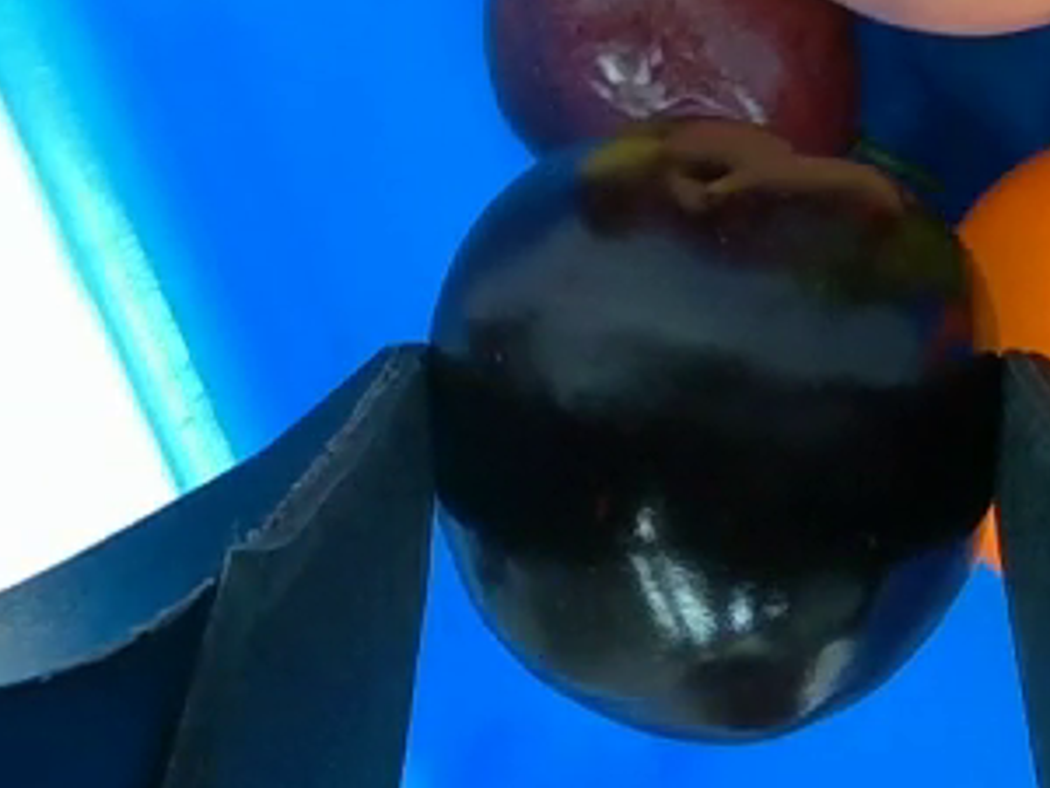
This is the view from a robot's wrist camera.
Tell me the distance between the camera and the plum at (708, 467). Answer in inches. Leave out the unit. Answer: 4.9
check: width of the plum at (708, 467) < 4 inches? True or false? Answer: true
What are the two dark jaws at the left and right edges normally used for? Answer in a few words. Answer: gripping and lifting things
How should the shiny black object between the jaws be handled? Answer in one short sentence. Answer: Grip it gently but securely, because its smooth surface could slip.
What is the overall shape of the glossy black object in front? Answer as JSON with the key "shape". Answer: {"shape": "round"}
